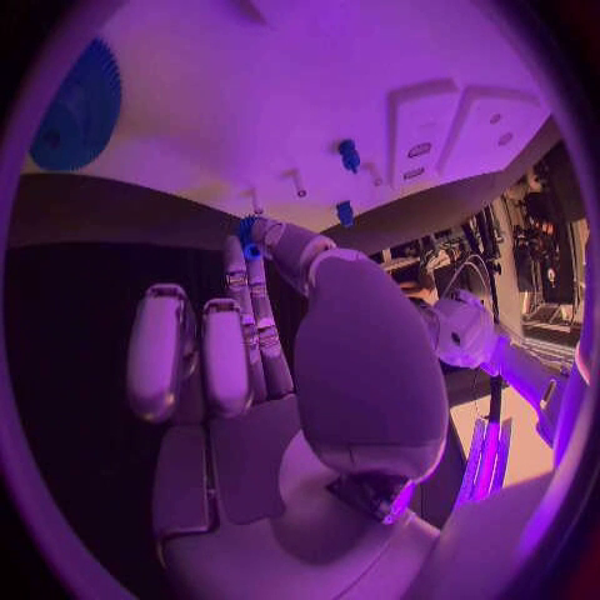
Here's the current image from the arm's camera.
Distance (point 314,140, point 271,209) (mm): 87
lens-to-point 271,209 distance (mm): 181
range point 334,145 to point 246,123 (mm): 70
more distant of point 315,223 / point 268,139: point 315,223
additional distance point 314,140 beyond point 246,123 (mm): 25
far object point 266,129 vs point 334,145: point 334,145
